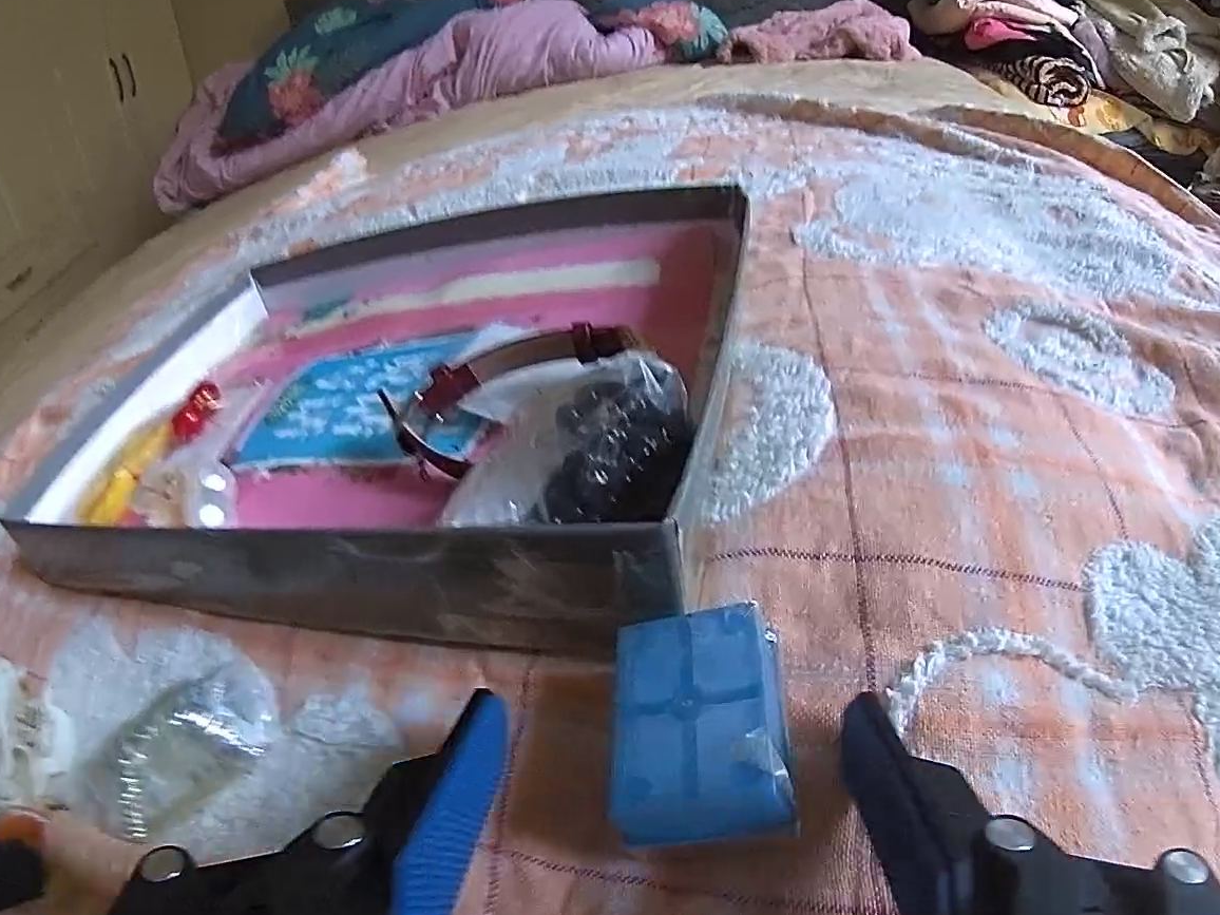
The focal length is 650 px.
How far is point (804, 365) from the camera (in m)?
0.205
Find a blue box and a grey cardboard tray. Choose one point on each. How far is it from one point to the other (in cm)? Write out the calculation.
Blue box: at (700, 765), depth ≈ 10.4 cm
Grey cardboard tray: at (553, 589), depth ≈ 12.7 cm
Difference across the image ≈ 4.0 cm
Depth difference = 12.7 − 10.4 = 2.3 cm
Straight-line distance = √(difference across the image² + depth difference²) = √(4.0² + 2.3²) = 4.6 cm
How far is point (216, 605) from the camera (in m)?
0.162
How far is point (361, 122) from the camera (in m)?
1.149
